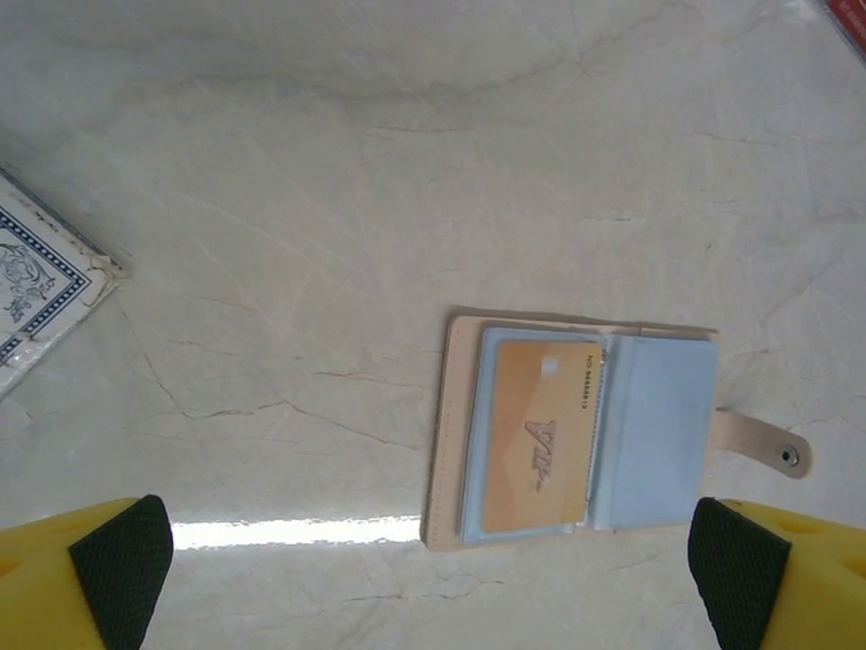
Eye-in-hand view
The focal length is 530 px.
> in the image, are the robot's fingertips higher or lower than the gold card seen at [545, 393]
lower
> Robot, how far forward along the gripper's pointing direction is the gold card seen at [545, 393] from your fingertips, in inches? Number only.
5.1
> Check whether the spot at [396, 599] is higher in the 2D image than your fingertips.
no
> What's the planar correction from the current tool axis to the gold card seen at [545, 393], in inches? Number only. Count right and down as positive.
[2.1, 2.2]
